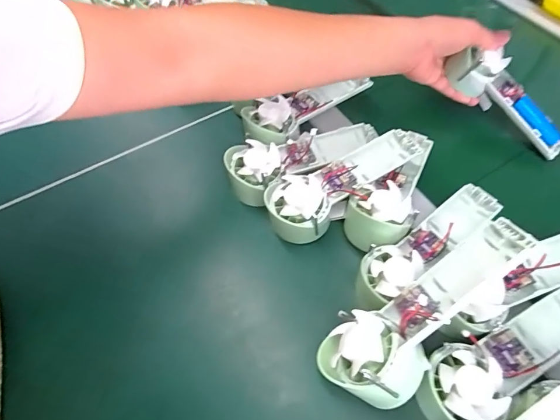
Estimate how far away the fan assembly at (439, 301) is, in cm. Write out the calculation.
Edges: (500, 217), (352, 394)
Real size ≈ 17.1 cm
Size in the image = √((500 − 352)² + (394 − 217)²) = 231 px
Focal length ≈ 370 px
Distance = focal length × real size / size in the image = 370 × 17.1 / 231 = 27.4 cm
